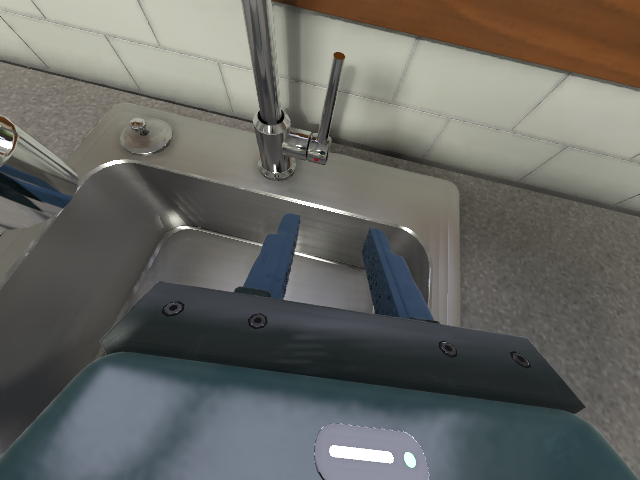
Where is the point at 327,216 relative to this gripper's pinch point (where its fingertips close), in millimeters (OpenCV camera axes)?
(3, -30, 175)

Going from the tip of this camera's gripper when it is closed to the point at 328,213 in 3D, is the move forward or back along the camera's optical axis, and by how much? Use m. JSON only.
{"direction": "forward", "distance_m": 0.167}

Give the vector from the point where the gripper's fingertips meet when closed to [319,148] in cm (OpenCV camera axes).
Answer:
(-0.9, -10.3, 11.6)

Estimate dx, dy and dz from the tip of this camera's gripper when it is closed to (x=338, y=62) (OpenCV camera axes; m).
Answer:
(0.007, -0.141, 0.035)

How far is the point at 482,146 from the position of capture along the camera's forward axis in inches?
12.81

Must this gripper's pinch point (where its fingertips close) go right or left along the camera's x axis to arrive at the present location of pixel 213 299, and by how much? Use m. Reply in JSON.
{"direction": "left", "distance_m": 0.036}

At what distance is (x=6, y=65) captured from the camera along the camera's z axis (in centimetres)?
36.3

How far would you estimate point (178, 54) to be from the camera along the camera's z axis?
0.305 meters

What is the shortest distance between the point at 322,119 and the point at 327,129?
12mm

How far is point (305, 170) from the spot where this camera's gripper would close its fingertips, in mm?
206

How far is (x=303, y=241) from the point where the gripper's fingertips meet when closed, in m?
0.266

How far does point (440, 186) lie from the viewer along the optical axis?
341 millimetres

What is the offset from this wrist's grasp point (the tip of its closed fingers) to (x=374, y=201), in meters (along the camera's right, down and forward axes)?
(0.068, -0.050, 0.169)

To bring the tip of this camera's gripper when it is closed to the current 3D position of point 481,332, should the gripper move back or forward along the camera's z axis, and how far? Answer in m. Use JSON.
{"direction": "back", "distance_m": 0.084}

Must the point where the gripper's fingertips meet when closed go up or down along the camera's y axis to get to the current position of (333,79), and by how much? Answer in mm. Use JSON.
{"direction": "up", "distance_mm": 136}

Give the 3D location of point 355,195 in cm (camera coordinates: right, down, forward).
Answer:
(5.0, -6.2, 32.3)

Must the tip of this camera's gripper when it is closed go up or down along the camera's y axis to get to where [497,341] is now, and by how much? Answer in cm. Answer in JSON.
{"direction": "down", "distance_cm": 3.3}

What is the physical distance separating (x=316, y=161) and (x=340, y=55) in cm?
10.9

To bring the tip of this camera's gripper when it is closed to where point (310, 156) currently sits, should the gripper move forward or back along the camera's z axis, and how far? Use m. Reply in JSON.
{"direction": "forward", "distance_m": 0.123}
